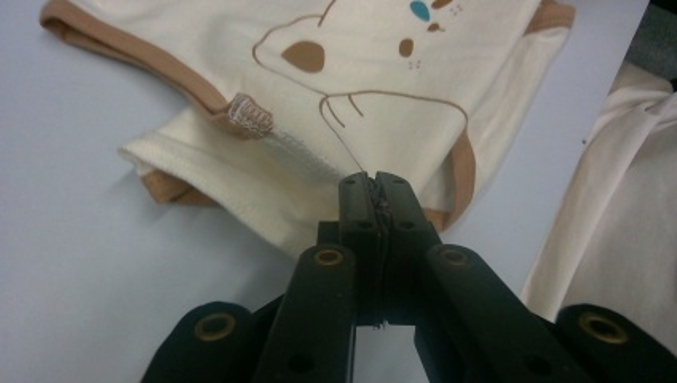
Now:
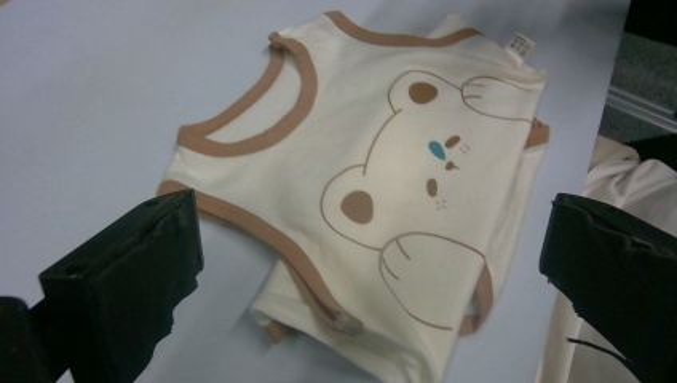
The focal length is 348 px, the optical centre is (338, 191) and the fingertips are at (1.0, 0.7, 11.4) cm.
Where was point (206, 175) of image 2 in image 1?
[117, 9]
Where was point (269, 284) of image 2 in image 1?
[161, 127]
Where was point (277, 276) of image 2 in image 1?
[176, 120]
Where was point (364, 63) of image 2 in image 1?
out of view
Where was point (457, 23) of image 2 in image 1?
out of view
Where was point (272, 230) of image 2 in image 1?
[185, 69]
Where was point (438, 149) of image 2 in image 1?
[421, 9]
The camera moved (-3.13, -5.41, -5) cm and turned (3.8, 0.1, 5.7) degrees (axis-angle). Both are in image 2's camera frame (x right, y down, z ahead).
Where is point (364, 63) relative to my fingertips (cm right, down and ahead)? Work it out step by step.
Same point in image 1: out of view, so can't triangulate
Estimated depth ≈ 29.0 cm
Right of the camera = (x - centre x) · depth / focal length = (364 - 338) · 29.0 / 348 = 2.2 cm
Down from the camera = (y - centre y) · depth / focal length = (63 - 191) · 29.0 / 348 = -10.7 cm
Offset = (right, down, depth) - fingertips = (2.2, -10.7, 29.0) - (1.0, 0.7, 11.4) = (1.2, -11.4, 17.6) cm
Between the fingers? no
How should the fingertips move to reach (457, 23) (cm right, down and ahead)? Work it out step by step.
Same point in image 1: out of view, so can't triangulate
Estimated depth ≈ 30.6 cm
Right of the camera ≈ 10.5 cm
Down from the camera ≈ -15.0 cm
Offset = (right, down, depth) - fingertips = (10.5, -15.0, 30.6) - (1.0, 0.7, 11.4) = (9.5, -15.7, 19.2) cm
Between the fingers? no
